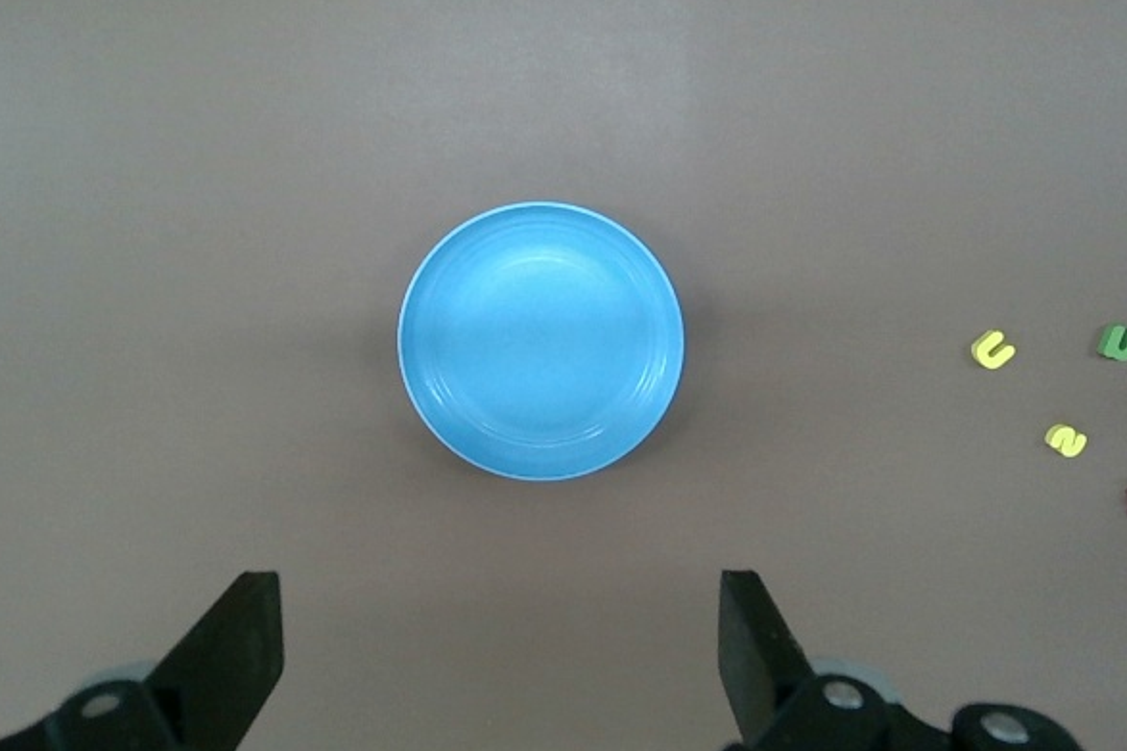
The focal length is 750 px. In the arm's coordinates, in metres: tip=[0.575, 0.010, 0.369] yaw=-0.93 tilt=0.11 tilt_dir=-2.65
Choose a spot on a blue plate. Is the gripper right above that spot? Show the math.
Blue plate: pixel (540, 327)
Where the gripper would land: (543, 291)
Error right in the image ~ -0.002 m
Error up in the image ~ -0.026 m
Image right, in the arm's axes = (cos(yaw), sin(yaw)) = (cos(-0.93), sin(-0.93)) = (0.598, -0.802)
Image up, in the arm's axes = (-sin(yaw), cos(yaw)) = (0.802, 0.598)
Move = error right * image right + error up * image up = -0.002 * (0.598, -0.802) + (-0.026) * (0.802, 0.598) = (-0.022, -0.014) m
New position = tip + move = (0.575, 0.010) + (-0.022, -0.014) = (0.553, -0.004) m
Distance to move = sqrt((-0.022)**2 + (-0.014)**2) = 0.026 m
Lined up (within 0.02 m)? 0.026 >= 0.02, so no
